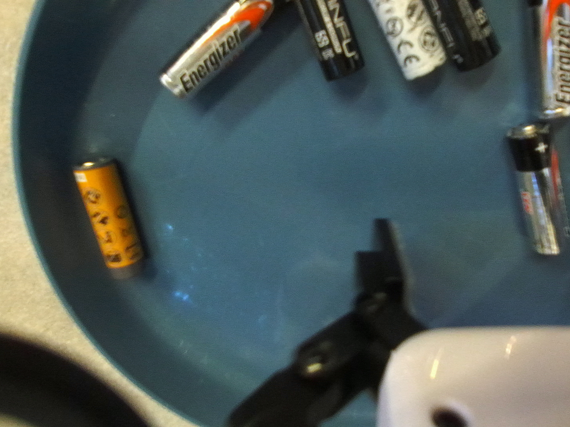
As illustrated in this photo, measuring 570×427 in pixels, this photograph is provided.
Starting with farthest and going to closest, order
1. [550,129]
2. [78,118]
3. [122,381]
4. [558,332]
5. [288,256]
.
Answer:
[122,381] → [288,256] → [78,118] → [550,129] → [558,332]

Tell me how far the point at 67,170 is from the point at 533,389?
0.16 meters

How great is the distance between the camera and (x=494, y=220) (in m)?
0.16

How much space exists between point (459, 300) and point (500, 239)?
34 mm

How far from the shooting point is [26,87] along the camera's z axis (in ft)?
0.45

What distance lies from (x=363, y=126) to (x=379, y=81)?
0.055 feet

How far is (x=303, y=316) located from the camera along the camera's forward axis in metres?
0.19

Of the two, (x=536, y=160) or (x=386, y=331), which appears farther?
(x=536, y=160)

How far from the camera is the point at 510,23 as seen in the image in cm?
13.2

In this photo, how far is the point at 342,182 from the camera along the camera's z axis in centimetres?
16.3

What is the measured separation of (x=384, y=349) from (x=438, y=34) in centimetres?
9.8

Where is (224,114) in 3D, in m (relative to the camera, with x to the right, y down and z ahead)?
(-0.022, -0.037, 0.156)

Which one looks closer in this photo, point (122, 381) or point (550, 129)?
point (550, 129)

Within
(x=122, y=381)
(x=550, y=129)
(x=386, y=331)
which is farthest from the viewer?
(x=122, y=381)

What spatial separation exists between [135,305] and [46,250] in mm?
46

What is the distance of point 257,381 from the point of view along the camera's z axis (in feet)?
0.69

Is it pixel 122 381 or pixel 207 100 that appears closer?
pixel 207 100

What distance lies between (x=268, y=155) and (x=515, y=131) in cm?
9.0

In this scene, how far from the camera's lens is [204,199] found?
171mm

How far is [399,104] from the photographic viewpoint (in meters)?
0.15

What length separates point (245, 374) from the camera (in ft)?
0.69

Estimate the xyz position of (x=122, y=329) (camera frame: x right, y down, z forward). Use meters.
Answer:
(-0.071, 0.051, 0.189)

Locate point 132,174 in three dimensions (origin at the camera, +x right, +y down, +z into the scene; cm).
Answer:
(-6.0, -1.5, 16.9)
